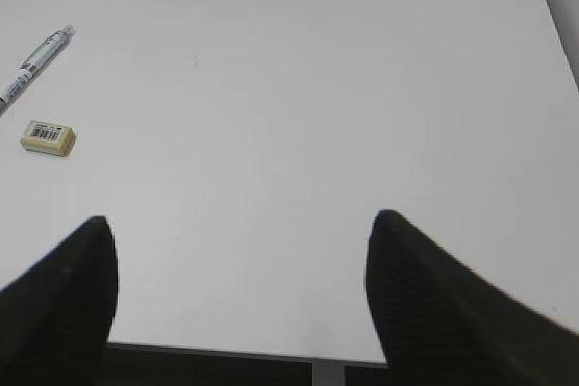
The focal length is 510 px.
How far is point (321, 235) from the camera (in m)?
0.353
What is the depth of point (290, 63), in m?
0.438
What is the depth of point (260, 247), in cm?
34.8
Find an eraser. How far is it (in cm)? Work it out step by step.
Position in the image: (49, 136)
Edges: (45, 153), (51, 123)
Apparent span = sqrt((51 - 45)^2 + (153 - 123)^2) = 31 px
Physical span ≈ 2.3 cm
Depth = focal length * physical span / apparent span = 510 * 2.3 / 31 = 37.8 cm
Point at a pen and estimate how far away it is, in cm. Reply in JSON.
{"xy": [11, 89], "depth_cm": 41.3}
